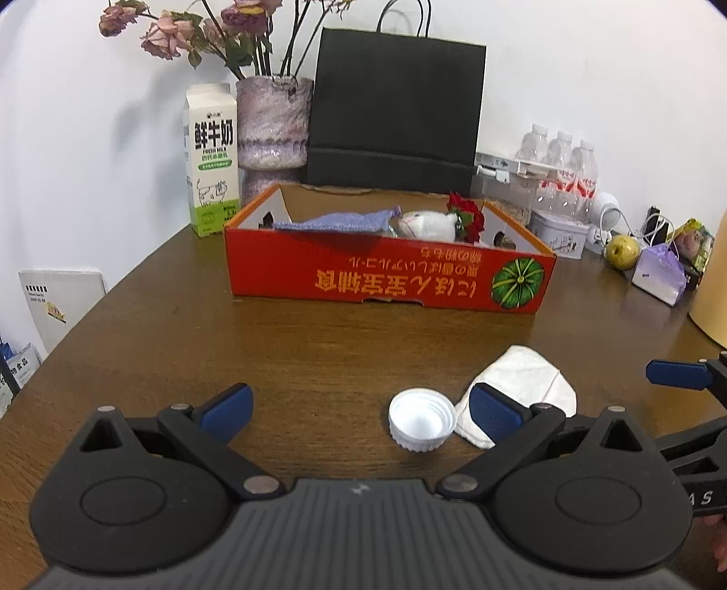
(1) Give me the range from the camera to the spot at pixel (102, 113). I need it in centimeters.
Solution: Approximately 47.3 centimeters.
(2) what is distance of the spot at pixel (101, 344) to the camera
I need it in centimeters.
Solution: About 23.1 centimeters.
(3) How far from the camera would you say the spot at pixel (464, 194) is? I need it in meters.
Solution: Depth: 0.482 meters.
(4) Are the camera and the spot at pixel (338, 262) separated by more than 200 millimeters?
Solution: yes
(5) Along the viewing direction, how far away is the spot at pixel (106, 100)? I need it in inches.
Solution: 18.1 inches, roughly.
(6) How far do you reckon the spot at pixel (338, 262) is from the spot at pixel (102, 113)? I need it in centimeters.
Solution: roughly 66.7 centimeters
